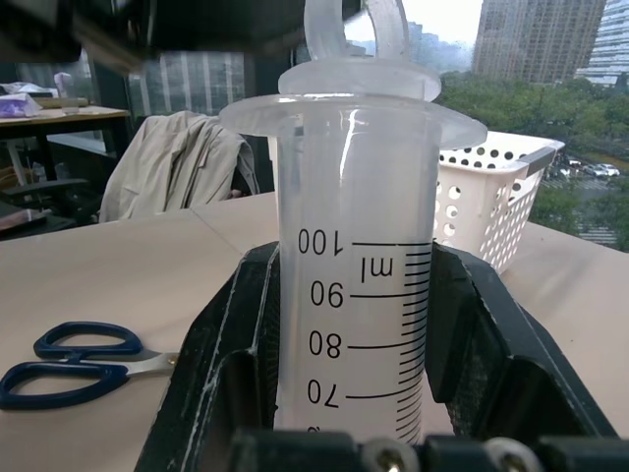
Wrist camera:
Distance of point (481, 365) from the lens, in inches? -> approx. 2.5 in
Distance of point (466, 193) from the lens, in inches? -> approx. 10.6 in
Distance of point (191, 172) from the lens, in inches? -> approx. 36.2 in
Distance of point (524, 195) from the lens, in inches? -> approx. 13.3 in
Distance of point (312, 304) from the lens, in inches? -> approx. 3.0 in
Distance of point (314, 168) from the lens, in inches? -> approx. 3.0 in
